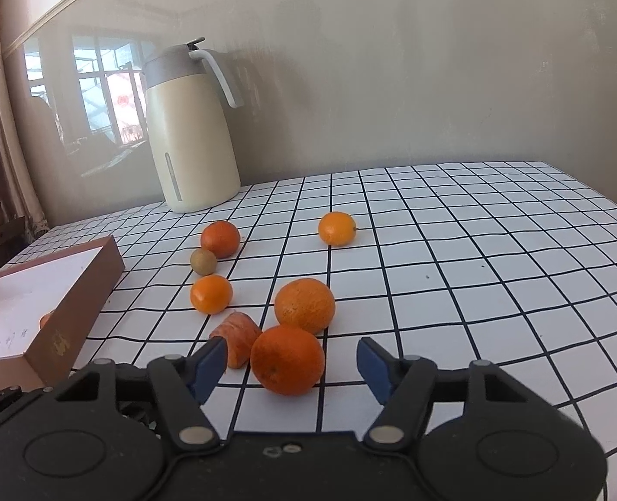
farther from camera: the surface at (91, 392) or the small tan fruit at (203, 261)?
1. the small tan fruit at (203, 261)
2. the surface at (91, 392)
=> 1.
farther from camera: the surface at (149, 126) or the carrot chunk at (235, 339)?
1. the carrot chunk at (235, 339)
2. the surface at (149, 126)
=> 2.
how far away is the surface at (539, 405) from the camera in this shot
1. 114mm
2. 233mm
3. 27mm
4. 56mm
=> 4.
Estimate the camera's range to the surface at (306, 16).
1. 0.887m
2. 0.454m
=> 2.
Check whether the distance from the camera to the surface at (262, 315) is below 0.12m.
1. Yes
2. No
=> 2.
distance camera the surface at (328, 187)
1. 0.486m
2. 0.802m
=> 1.
